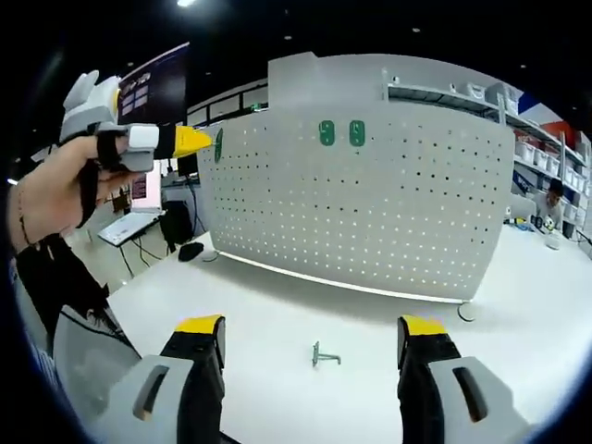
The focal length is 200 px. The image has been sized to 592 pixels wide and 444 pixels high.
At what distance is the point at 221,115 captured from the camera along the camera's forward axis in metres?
3.63

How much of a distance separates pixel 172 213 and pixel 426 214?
2785mm

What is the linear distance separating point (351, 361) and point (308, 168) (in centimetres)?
33.6

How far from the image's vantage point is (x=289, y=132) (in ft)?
1.09

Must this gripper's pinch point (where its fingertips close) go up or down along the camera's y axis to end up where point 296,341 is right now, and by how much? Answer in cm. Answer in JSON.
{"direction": "down", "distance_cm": 13.7}

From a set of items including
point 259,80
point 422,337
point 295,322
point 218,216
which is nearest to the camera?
point 422,337

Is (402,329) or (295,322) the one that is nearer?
(402,329)

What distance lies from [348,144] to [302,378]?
0.37 meters

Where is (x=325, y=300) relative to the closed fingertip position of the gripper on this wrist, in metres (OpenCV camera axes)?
(0.024, 0.095, 0.256)

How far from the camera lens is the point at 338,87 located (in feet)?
7.43

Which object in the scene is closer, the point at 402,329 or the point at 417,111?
the point at 402,329

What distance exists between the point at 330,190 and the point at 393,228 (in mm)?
133

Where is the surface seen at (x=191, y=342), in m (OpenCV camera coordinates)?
(-0.055, 0.055, 0.069)

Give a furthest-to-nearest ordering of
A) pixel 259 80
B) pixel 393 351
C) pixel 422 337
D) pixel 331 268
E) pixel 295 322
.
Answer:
pixel 259 80, pixel 331 268, pixel 295 322, pixel 393 351, pixel 422 337

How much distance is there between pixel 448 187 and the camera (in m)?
0.26

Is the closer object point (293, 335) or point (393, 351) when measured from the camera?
point (393, 351)

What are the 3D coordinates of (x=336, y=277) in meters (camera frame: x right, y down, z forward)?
(0.062, 0.110, 0.415)

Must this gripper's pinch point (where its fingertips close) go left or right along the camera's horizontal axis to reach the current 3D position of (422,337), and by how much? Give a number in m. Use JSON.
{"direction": "right", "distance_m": 0.045}

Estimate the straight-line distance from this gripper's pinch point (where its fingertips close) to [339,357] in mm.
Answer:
197

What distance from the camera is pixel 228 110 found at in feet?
11.63

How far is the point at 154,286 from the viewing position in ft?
1.30

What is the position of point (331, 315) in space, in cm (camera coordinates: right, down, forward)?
(4.5, 16.7, 34.3)

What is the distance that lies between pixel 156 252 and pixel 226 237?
2343 millimetres

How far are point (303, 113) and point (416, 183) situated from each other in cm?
22.8

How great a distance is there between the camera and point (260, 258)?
1.607 feet

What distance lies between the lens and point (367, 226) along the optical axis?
1.126 feet

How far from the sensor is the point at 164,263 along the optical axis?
0.50 m
